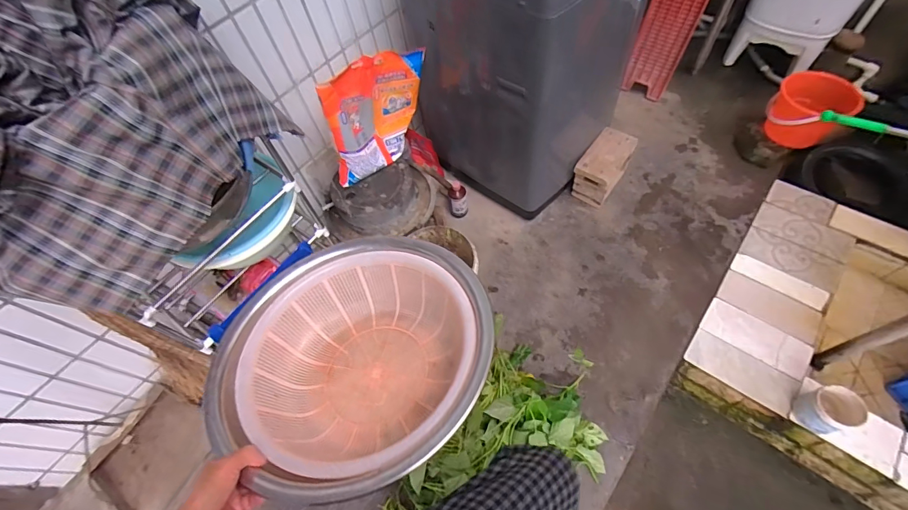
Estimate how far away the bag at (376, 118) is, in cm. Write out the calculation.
Edge pixels: (363, 56), (363, 179)
Actual span ≈ 38.1 cm
Apparent span = 179 - 56 = 123 px
Focal length ≈ 400 px
Depth = focal length * actual span / apparent span = 400 * 38.1 / 123 = 123.9 cm
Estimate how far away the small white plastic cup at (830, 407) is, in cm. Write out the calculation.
Edge pixels: (794, 417), (863, 400)
Actual span ≈ 18.5 cm
Apparent span = sqrt((863 - 794)^2 + (417 - 400)^2) = 71 px
Depth = focal length * actual span / apparent span = 400 * 18.5 / 71 = 104.2 cm
